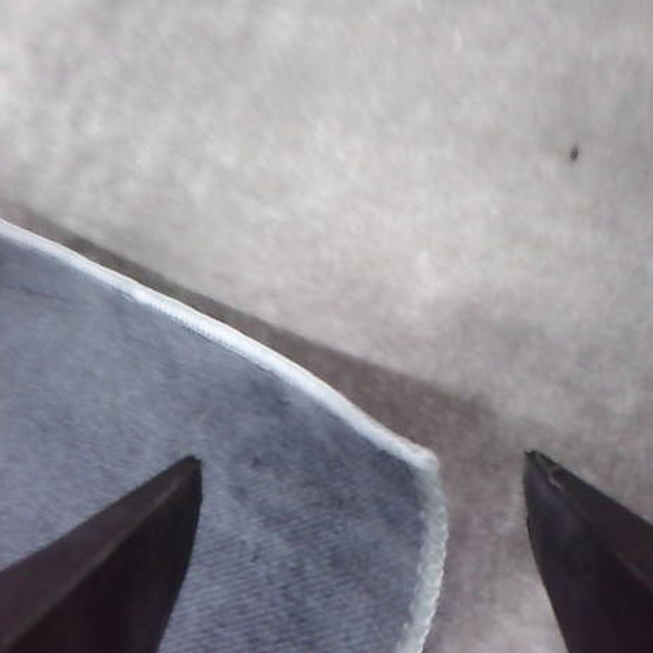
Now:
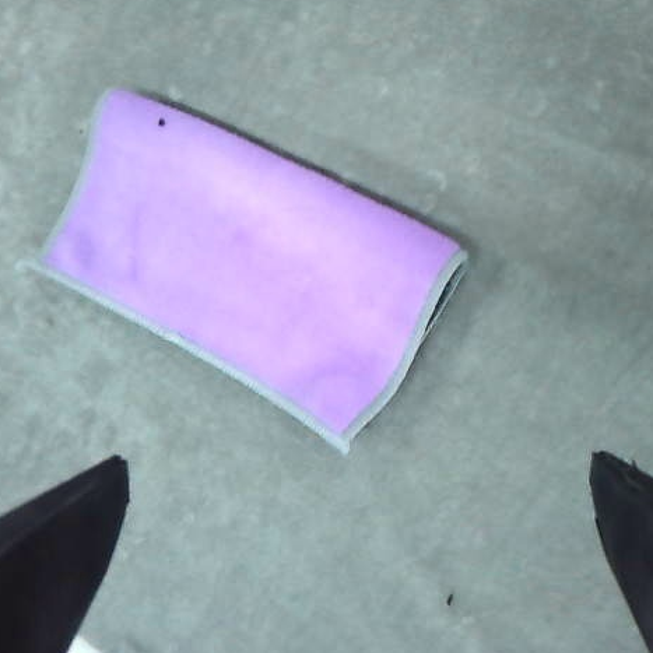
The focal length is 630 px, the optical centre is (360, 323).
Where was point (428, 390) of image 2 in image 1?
out of view
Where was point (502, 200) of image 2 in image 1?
out of view
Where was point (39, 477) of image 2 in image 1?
out of view
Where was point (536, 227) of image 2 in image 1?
out of view
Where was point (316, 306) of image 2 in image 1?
out of view
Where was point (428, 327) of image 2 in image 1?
out of view
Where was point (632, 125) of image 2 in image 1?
out of view
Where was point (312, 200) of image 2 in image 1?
out of view
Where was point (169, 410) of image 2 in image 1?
out of view
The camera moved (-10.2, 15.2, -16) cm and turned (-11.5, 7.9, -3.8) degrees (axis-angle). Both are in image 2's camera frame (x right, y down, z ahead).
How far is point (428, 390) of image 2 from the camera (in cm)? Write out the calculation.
Same point in image 1: out of view, so can't triangulate
Estimated depth ≈ 32.2 cm
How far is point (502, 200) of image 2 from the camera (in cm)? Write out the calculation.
Same point in image 1: out of view, so can't triangulate
Estimated depth ≈ 32.4 cm
